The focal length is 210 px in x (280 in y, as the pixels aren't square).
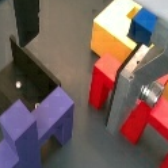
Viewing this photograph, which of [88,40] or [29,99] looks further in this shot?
[88,40]

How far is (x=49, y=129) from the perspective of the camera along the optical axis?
10.26 inches

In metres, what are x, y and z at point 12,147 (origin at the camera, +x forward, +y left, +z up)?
(0.227, 0.080, -0.053)

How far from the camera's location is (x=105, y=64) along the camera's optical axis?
324mm

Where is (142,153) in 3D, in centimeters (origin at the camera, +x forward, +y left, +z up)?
(33.2, -9.0, -8.1)

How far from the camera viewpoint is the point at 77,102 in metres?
0.37

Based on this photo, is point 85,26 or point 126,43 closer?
point 126,43

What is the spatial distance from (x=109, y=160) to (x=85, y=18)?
25.7cm

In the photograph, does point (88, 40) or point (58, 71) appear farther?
point (88, 40)

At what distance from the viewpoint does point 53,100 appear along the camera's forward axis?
281 millimetres

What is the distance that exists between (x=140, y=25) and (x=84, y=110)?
13.4 centimetres

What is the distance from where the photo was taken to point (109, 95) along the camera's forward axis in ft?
1.24

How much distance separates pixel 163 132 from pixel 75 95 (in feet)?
0.50

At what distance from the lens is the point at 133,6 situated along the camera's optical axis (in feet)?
1.39

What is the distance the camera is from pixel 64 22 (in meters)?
0.47

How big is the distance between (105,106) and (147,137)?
0.252 feet

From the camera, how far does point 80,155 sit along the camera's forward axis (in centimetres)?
31.9
